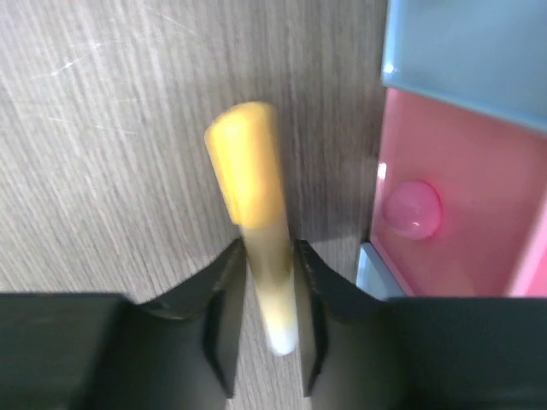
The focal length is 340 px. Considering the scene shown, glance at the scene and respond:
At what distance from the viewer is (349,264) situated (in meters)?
0.167

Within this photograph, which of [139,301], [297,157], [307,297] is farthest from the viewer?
[139,301]

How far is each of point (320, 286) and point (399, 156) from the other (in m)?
0.064

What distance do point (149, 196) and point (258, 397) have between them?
15.4cm

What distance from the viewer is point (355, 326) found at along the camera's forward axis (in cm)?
4.5

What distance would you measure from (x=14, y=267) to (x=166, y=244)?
6.4 cm

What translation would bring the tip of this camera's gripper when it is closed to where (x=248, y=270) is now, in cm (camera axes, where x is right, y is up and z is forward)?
(-1.0, -1.3, 0.6)

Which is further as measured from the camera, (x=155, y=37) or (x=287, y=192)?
(x=287, y=192)

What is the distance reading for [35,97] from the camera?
11.1 cm

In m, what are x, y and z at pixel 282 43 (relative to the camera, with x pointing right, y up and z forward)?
(0.003, 0.055, 0.113)

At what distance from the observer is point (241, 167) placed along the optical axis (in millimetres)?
108

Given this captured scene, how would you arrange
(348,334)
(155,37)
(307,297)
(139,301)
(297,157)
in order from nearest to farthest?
(348,334) < (307,297) < (155,37) < (297,157) < (139,301)

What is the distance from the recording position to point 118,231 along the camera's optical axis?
140 mm

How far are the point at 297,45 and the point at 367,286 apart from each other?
0.355 ft

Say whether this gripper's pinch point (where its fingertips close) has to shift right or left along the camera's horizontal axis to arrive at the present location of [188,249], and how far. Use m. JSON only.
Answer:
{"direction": "left", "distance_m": 0.036}

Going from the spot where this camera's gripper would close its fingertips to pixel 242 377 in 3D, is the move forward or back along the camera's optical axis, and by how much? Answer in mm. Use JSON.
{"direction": "forward", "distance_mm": 51}

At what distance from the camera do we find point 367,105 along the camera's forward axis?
0.128m

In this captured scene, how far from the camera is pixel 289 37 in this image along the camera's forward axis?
113 mm

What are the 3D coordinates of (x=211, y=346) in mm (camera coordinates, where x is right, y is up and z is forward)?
(-13, -30, 70)

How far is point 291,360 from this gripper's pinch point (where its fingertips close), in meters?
0.091

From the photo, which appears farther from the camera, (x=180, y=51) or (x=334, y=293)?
(x=180, y=51)

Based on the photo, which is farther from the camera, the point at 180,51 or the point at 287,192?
the point at 287,192

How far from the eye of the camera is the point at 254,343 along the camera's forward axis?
18.6 centimetres

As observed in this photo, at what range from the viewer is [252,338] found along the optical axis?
0.184 m

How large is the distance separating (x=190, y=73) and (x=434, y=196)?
8.9 cm

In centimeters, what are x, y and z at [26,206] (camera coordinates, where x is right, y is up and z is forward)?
(-9.6, -0.1, 12.9)

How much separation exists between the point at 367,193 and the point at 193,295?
0.310 ft
